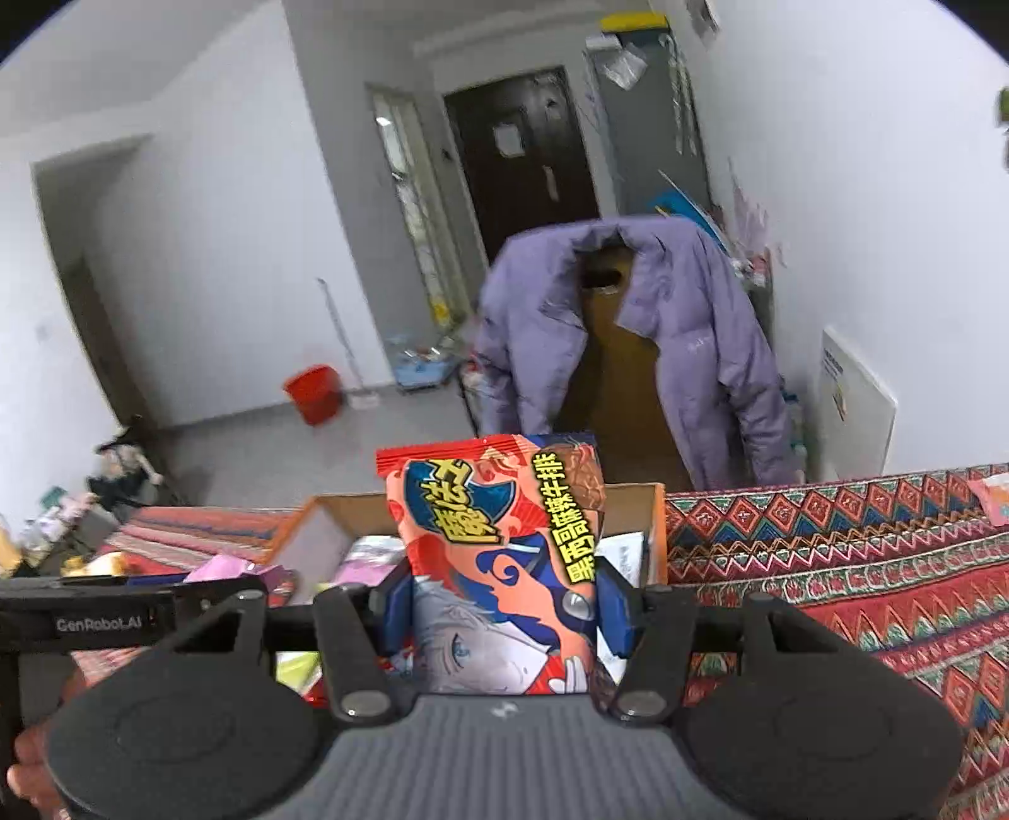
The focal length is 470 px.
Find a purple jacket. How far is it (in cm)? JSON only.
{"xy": [716, 371], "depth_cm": 86.6}
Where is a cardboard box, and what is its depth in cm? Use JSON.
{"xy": [313, 545], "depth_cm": 42.3}
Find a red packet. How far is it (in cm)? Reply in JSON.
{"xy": [499, 519], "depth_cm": 12.4}
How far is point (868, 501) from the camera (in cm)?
33.9
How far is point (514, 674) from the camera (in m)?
0.10
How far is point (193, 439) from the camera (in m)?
3.31
